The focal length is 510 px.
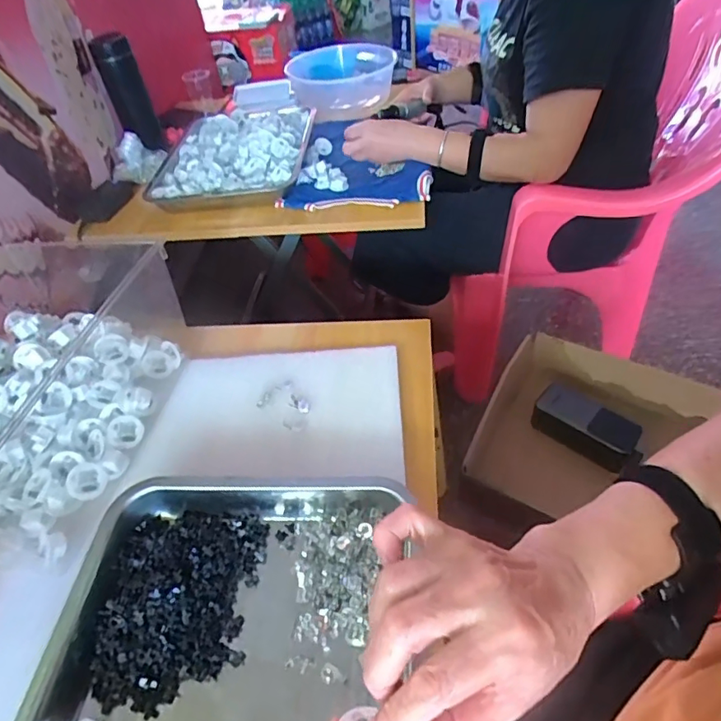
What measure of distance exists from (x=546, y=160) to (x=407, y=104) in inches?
12.58

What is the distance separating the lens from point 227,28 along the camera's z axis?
1.467 metres

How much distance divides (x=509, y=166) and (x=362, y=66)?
63.1 cm

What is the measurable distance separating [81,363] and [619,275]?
0.918 meters

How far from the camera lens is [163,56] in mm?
1501

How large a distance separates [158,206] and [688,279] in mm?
1364

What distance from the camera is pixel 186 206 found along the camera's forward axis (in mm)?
880

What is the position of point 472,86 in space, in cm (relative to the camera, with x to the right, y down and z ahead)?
(23.2, -56.6, 105.5)

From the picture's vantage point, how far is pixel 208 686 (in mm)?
379

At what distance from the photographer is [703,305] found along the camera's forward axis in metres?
1.336

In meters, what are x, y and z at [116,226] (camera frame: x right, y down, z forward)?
(-0.417, -0.229, 0.872)

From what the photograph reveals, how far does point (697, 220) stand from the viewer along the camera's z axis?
1520mm

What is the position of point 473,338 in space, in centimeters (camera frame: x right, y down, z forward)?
(26.2, -5.1, 118.2)

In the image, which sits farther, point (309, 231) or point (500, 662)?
point (309, 231)

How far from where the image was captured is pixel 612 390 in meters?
0.765

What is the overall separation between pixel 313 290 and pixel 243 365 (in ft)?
3.094

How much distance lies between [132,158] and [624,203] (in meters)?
0.888

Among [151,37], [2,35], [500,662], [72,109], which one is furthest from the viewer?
[151,37]

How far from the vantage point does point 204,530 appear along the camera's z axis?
0.448 metres

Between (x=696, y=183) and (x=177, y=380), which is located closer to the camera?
(x=177, y=380)

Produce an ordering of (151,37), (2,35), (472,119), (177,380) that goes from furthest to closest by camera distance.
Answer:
1. (151,37)
2. (472,119)
3. (2,35)
4. (177,380)

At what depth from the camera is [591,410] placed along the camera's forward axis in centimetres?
72.7

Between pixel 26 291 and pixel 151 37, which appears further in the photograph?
pixel 151 37
